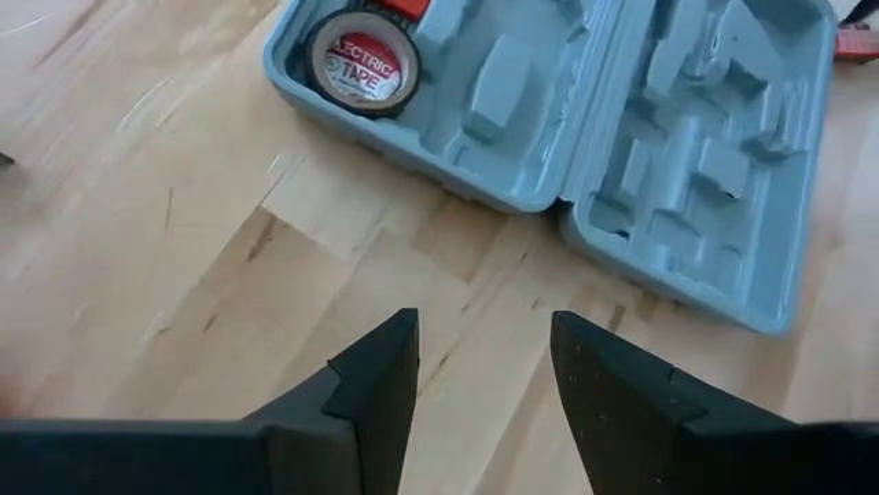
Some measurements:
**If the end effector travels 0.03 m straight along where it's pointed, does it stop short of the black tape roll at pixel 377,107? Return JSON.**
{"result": true}

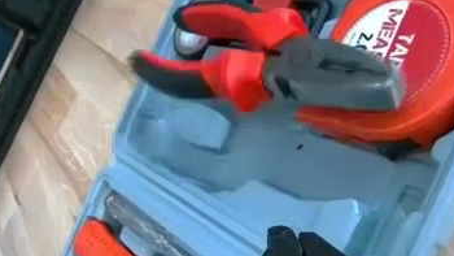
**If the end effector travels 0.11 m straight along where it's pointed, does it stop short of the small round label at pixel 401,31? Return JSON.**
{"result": false}

